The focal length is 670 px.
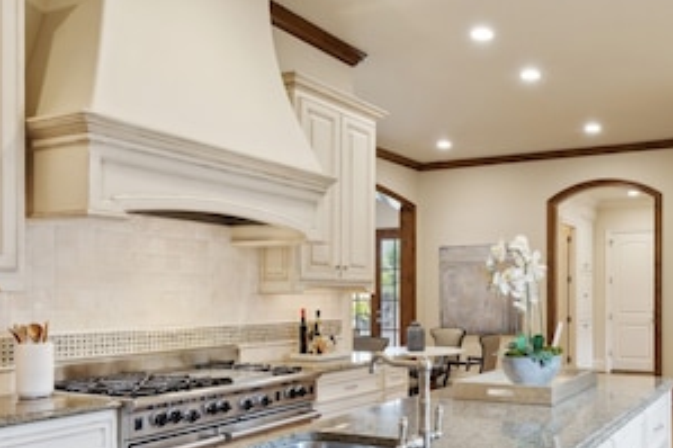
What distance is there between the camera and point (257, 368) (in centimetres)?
395

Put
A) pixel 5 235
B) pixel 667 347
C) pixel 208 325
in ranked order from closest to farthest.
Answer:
1. pixel 5 235
2. pixel 208 325
3. pixel 667 347

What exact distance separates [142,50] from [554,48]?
2776mm

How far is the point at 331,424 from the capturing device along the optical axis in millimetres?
2070

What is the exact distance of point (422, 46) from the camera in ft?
15.7

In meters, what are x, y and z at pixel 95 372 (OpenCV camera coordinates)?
(-1.08, 0.71, 3.37)

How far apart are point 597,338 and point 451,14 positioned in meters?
7.30

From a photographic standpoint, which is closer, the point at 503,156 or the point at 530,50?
the point at 530,50

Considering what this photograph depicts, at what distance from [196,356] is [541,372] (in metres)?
2.13

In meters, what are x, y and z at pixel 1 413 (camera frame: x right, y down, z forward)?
(-1.14, 0.68, 2.62)

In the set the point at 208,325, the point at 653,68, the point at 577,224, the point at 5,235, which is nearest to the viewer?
the point at 5,235

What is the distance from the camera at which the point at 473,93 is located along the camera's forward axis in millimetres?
5729

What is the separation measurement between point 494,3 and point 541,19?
38cm

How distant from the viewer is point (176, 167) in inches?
123

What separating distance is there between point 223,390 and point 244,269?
1.18 metres

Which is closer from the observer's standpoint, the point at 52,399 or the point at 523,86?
the point at 52,399

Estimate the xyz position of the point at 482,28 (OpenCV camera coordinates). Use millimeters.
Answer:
(966, -1256, 4375)

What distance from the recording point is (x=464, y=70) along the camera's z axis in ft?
17.1

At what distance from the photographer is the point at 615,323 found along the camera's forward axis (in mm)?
9881

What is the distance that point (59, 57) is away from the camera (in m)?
3.13

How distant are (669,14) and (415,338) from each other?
2.53m

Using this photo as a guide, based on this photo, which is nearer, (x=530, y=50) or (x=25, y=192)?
(x=25, y=192)

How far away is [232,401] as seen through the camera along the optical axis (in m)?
3.27
